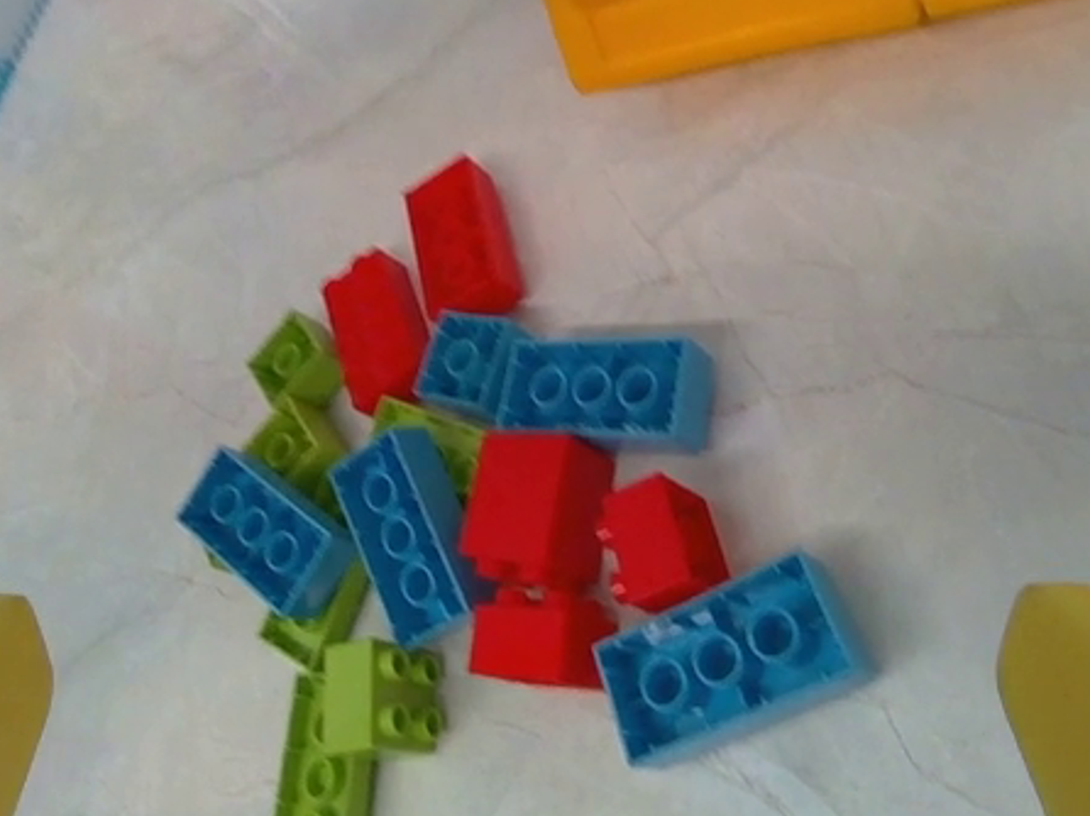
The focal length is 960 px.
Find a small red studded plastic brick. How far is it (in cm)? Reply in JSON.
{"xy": [658, 531], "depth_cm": 25.5}
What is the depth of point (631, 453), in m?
0.303
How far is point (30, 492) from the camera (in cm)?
49.7
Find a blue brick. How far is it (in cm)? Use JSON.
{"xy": [756, 651], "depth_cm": 23.7}
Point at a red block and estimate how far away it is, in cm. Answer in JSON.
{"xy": [470, 272], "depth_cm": 35.0}
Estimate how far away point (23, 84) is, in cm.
75.0
